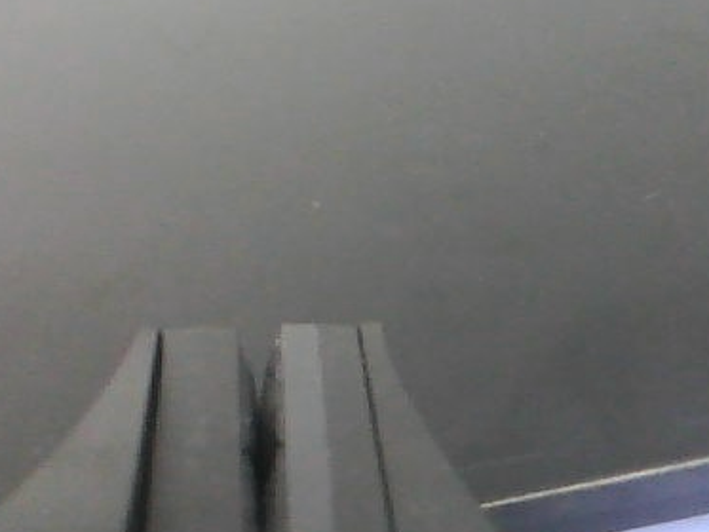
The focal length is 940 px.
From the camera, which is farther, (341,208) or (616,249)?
(341,208)

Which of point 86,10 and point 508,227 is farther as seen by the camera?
point 86,10

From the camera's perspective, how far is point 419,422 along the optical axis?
9.8 centimetres

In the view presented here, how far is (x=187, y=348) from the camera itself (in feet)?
0.356

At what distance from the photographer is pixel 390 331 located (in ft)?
0.890

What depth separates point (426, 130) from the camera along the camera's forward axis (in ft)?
1.071

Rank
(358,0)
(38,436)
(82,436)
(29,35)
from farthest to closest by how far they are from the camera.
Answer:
1. (29,35)
2. (358,0)
3. (38,436)
4. (82,436)

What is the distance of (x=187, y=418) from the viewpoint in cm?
9.8

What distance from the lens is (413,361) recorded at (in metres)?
0.263

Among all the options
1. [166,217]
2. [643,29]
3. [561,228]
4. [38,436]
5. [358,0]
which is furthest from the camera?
[358,0]

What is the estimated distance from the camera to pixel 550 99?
32.7cm

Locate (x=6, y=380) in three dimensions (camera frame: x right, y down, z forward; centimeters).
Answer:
(-10.4, 3.5, 28.1)

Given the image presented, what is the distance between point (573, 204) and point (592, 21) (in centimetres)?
9.7

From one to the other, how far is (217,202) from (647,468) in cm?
15.8

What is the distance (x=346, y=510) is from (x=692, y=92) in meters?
0.270

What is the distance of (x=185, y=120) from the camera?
35.7 centimetres

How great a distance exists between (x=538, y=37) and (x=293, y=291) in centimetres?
14.4

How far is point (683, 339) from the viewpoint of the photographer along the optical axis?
256 mm

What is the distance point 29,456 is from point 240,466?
0.189 meters

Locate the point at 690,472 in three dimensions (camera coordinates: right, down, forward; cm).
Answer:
(7.6, 4.6, 23.4)

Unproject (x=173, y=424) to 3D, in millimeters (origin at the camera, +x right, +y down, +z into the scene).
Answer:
(-18, 16, 96)

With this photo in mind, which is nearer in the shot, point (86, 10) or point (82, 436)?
point (82, 436)

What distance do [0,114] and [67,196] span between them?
7.6 cm
